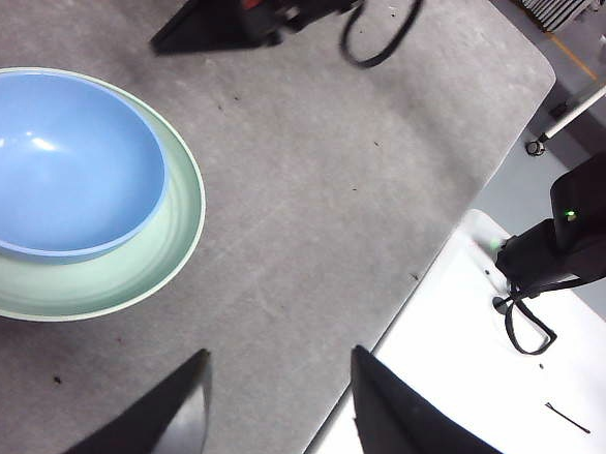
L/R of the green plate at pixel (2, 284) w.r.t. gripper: Left
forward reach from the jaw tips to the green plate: 14.8 cm
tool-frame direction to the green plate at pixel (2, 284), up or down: Down
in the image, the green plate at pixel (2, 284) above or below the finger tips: Above
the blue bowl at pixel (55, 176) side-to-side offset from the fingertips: Left 16.6 cm
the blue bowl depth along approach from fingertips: 23.4 cm
